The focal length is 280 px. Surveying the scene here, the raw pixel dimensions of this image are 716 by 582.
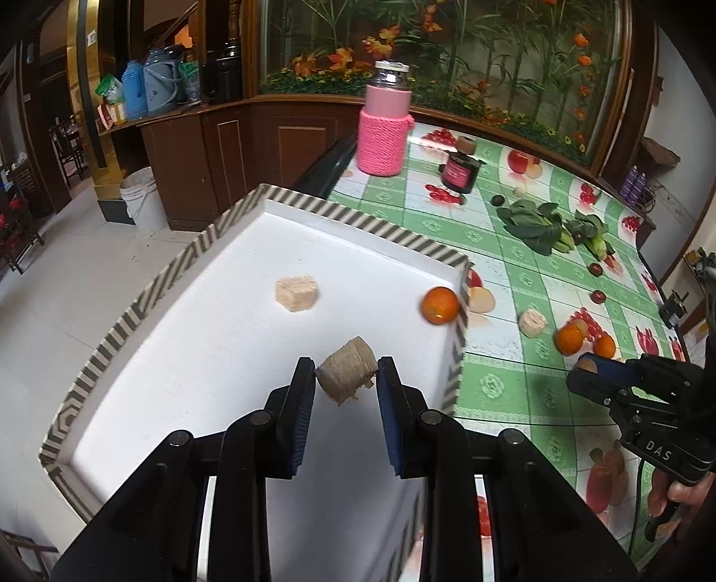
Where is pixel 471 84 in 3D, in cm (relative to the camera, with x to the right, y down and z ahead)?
(56.7, -94.0, 87.4)

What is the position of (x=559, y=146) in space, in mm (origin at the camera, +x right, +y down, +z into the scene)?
(1072, -737, 912)

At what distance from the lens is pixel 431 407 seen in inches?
6.92

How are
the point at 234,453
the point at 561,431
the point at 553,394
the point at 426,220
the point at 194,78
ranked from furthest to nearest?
the point at 194,78
the point at 426,220
the point at 553,394
the point at 561,431
the point at 234,453

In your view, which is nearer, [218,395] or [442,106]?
[218,395]

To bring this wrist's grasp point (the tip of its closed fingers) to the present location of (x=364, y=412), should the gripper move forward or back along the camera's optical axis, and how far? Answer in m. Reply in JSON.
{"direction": "forward", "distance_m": 0.041}

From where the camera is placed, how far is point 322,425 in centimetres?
16.3

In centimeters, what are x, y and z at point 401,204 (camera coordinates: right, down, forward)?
(7.6, -12.1, 35.6)

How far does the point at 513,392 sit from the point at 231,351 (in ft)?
0.751

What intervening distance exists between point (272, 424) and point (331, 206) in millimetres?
222

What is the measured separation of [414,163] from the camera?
18.31 inches

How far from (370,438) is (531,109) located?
1.497 meters

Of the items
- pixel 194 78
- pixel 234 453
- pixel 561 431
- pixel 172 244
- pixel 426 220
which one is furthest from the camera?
pixel 172 244

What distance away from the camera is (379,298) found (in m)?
0.234

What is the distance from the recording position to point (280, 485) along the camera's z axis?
0.134m

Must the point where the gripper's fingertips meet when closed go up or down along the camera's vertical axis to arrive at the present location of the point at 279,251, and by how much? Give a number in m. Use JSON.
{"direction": "up", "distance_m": 0.074}

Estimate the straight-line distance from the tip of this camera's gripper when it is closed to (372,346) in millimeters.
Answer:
77

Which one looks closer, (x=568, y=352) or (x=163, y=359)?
(x=163, y=359)

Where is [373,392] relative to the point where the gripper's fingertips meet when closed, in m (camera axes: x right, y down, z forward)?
(0.020, 0.033, 0.050)

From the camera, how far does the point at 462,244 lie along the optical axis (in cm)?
30.9

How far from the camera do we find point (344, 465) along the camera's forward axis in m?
0.147

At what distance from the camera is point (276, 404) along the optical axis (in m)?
0.088

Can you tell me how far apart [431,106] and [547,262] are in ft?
3.406

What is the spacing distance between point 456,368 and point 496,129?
126.4cm

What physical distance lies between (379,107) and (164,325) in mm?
373

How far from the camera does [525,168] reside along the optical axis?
450mm

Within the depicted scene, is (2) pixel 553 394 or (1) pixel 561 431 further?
(2) pixel 553 394
